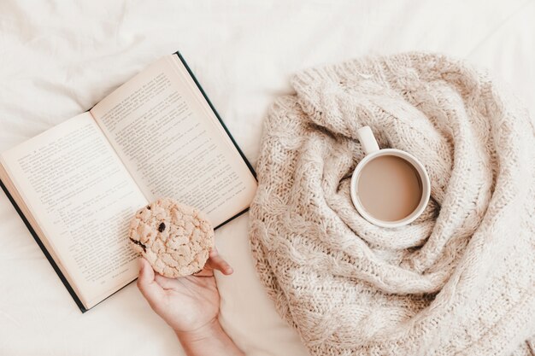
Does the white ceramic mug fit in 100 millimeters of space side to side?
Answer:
Yes
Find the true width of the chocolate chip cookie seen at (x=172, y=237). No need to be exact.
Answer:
94 millimeters
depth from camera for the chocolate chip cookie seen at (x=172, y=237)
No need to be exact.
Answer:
756 millimeters
